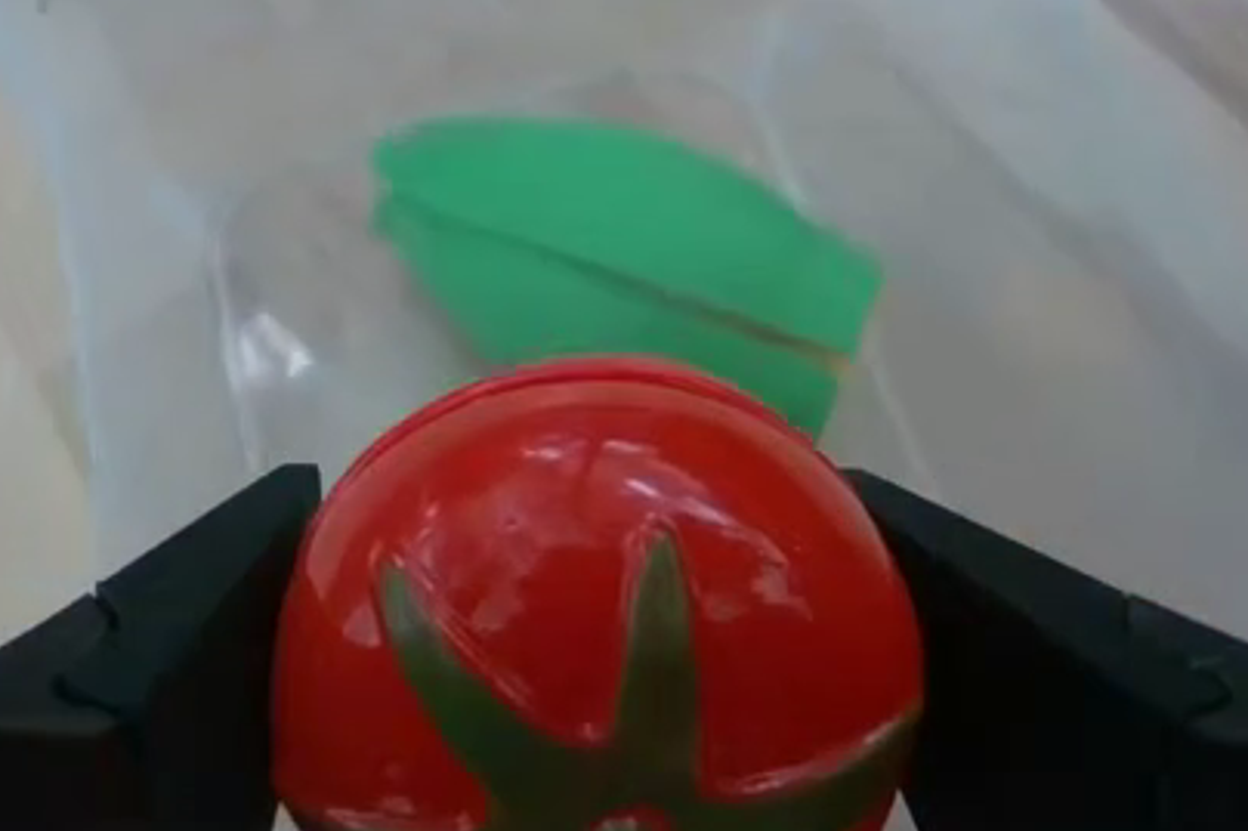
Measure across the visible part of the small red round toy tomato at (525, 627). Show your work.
True size ≈ 4.8 cm
Opposite edges: (282, 627), (912, 627)
Size in the image = 912 − 282 = 630 px
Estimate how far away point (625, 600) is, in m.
0.07
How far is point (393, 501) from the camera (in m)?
0.08
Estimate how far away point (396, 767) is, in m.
0.07
